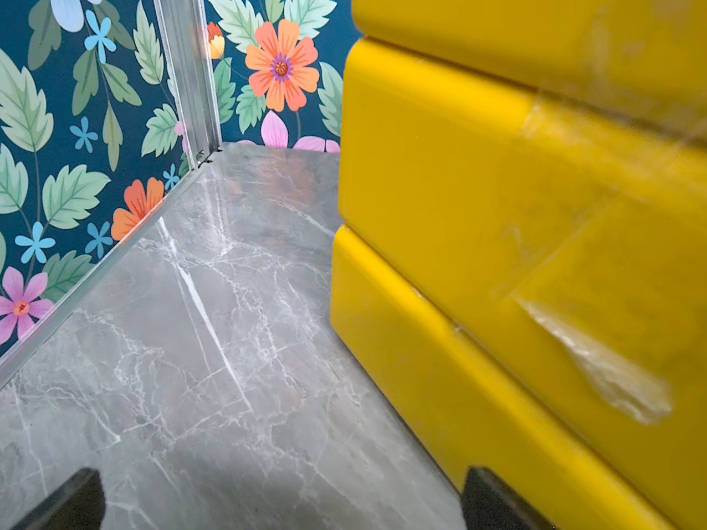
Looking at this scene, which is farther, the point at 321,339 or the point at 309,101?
the point at 309,101

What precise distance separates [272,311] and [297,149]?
0.27 m

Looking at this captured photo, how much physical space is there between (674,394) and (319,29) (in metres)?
0.41

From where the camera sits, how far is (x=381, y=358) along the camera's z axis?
0.19m

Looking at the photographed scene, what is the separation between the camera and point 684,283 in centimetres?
8.4

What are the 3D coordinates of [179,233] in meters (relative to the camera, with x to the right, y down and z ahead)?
(-0.161, -0.027, 0.319)

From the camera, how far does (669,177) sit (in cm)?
8.1

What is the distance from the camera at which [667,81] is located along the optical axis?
3.05 inches

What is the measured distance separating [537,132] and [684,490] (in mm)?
83

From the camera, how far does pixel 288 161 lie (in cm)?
44.0

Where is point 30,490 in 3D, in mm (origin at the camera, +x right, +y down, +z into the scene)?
(-159, 104, 154)

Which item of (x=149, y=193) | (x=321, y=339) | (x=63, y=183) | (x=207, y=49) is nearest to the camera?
(x=321, y=339)

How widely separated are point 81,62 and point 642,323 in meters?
0.38

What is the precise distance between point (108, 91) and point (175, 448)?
30.1 centimetres

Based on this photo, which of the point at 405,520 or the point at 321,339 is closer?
the point at 405,520

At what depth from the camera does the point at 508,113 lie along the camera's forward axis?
10.1 centimetres

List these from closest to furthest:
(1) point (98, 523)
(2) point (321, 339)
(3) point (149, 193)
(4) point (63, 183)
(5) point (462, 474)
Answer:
(1) point (98, 523) < (5) point (462, 474) < (2) point (321, 339) < (4) point (63, 183) < (3) point (149, 193)

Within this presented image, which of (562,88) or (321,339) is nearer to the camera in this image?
(562,88)

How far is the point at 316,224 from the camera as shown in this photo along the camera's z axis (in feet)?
1.10

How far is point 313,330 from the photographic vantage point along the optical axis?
0.24 m

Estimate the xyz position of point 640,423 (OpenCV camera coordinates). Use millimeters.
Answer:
(66, 35, 100)

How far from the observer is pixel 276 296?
0.26 m
